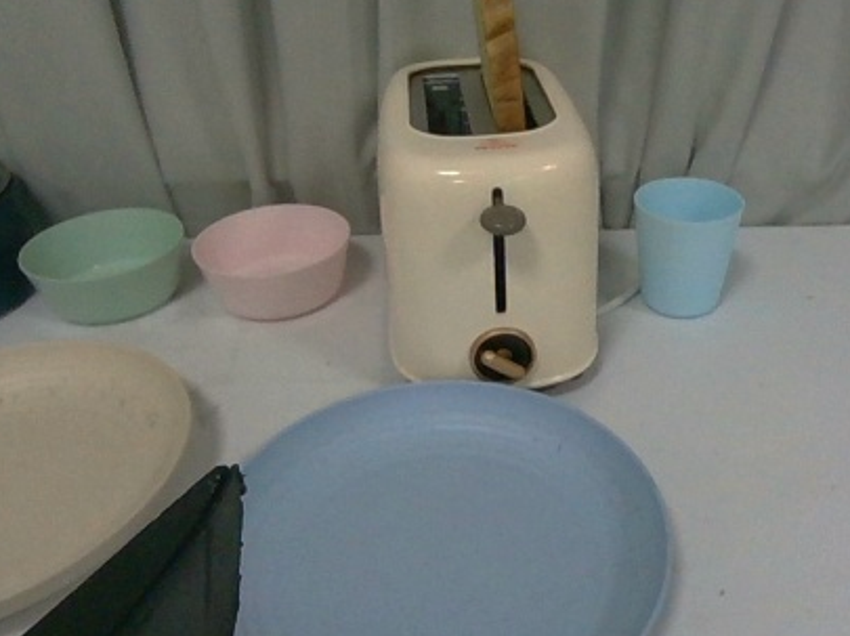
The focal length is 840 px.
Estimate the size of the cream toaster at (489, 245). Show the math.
Actual size ~ 17.7 cm
Endpoints: (489, 99), (489, 378)
Apparent size = 378 - 99 = 279 px
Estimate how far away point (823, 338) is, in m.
0.58
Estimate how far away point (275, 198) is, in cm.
69.5
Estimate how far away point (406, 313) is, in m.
0.50
